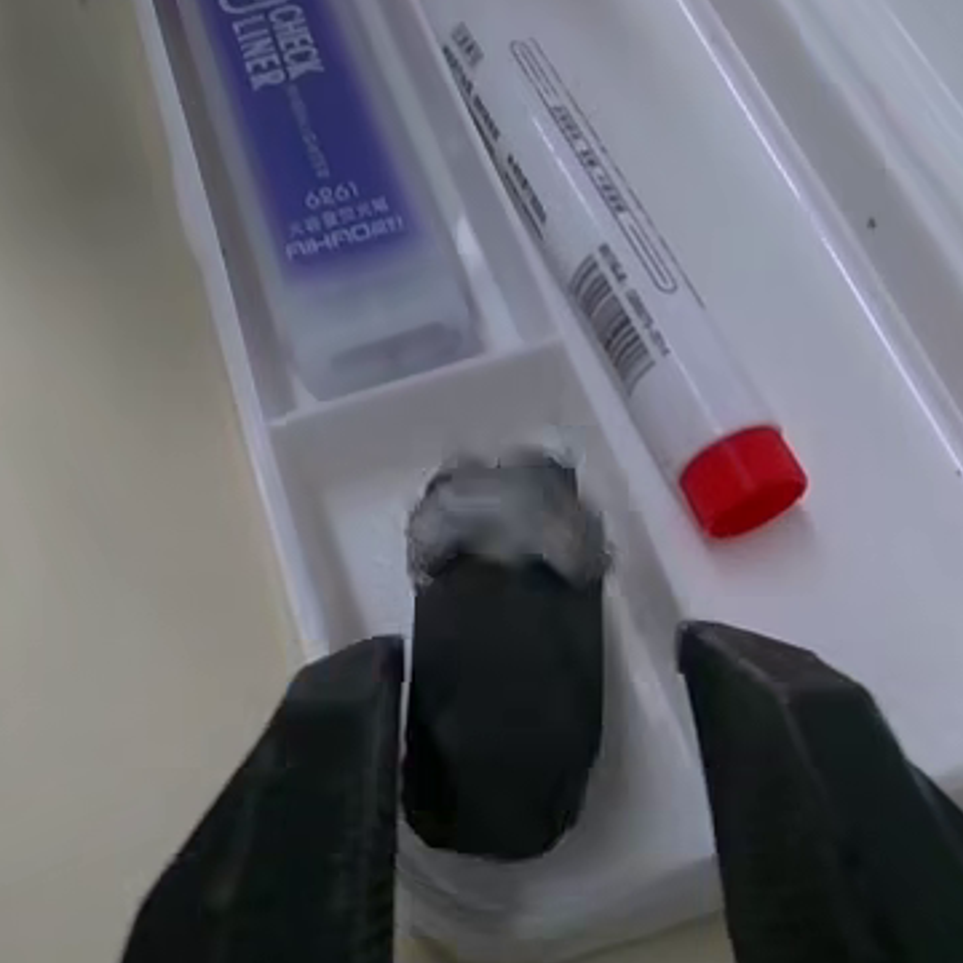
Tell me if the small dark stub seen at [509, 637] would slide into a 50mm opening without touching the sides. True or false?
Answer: True.
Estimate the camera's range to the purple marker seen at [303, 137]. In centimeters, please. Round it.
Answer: Roughly 14cm.
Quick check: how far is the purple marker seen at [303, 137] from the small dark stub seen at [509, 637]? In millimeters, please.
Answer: Roughly 83mm.
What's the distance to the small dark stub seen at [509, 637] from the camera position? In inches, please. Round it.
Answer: Roughly 4in.
